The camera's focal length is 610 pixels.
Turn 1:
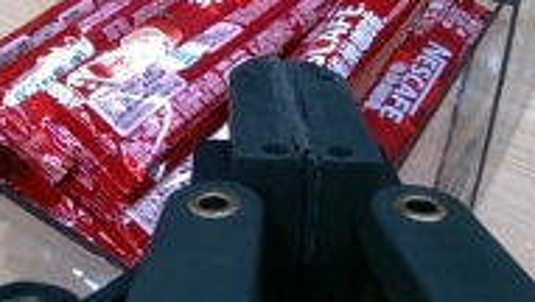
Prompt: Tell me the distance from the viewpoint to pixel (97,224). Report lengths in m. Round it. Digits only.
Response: 0.16

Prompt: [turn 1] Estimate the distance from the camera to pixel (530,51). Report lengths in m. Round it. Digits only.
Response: 0.26

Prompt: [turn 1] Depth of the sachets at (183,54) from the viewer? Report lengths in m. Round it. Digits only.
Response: 0.18

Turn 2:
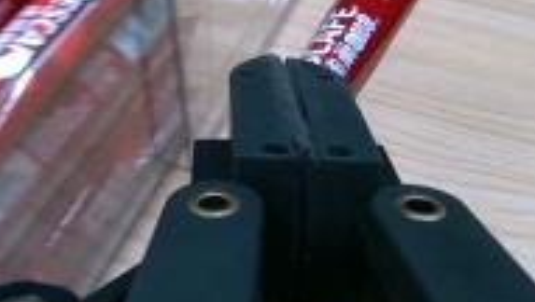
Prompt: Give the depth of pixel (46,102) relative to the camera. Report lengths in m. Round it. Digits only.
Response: 0.15

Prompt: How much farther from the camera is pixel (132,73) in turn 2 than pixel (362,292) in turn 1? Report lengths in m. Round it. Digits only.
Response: 0.10

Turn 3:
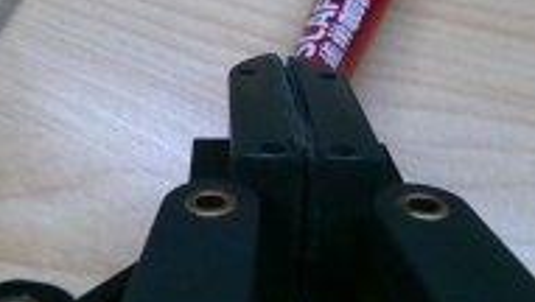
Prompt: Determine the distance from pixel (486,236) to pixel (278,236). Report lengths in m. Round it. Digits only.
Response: 0.03

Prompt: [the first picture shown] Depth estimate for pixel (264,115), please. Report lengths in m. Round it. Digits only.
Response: 0.09

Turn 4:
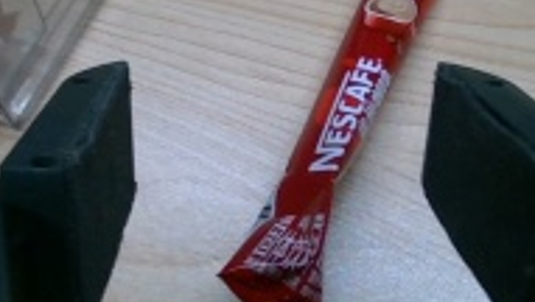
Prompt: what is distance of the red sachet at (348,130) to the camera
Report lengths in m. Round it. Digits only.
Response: 0.16

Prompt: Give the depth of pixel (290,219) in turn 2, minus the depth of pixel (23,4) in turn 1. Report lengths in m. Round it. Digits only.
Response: -0.33

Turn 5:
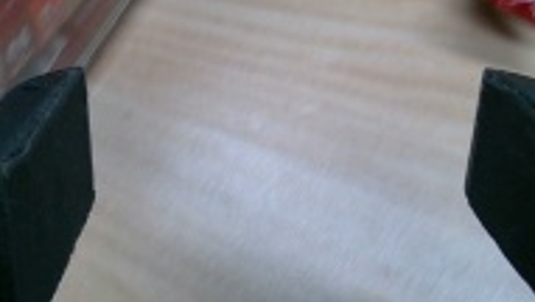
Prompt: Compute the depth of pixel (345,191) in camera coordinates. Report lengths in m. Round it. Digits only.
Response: 0.15

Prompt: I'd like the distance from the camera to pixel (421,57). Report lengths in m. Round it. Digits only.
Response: 0.17

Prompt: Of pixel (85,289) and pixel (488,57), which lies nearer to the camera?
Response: pixel (85,289)

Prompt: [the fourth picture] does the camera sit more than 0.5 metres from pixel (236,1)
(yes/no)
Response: no

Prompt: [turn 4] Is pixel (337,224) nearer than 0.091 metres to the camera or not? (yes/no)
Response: no

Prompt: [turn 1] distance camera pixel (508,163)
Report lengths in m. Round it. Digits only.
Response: 0.29

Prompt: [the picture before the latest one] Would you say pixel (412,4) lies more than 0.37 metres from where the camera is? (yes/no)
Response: no

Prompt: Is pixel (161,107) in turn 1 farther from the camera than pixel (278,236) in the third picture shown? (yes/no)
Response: yes

